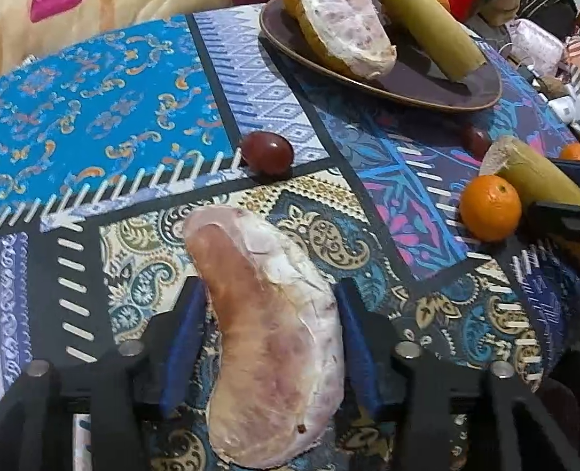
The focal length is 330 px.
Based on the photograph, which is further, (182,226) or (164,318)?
(182,226)

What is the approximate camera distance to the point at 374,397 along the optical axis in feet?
0.237

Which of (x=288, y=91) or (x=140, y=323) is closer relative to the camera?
(x=140, y=323)

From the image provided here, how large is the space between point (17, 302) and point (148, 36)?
8.47 inches

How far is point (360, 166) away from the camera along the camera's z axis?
165 millimetres

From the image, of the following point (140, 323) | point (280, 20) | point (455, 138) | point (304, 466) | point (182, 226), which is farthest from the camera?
point (280, 20)

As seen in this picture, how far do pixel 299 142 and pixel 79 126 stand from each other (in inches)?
5.19

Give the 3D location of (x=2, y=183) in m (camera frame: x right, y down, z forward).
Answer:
(-0.164, -0.025, 0.132)

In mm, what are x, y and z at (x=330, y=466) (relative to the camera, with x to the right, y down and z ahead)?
(15, 82, 94)

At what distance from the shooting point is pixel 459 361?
0.388ft

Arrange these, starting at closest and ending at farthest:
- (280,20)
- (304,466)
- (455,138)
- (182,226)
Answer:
1. (304,466)
2. (182,226)
3. (455,138)
4. (280,20)

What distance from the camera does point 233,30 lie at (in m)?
0.219

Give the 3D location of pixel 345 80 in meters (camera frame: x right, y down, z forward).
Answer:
(0.031, -0.083, 0.163)

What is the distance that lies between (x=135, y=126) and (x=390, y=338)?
16.4cm

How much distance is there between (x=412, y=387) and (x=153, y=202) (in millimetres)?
127

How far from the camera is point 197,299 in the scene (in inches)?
4.31

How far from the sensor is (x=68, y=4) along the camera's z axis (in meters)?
0.295

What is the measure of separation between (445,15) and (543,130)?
140 mm

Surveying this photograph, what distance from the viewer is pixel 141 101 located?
0.172 meters

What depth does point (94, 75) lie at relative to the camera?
18.1 centimetres

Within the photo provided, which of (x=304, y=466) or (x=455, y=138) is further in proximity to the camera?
(x=455, y=138)

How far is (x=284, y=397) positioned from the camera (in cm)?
9.2

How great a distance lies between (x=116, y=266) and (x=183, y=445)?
0.077m
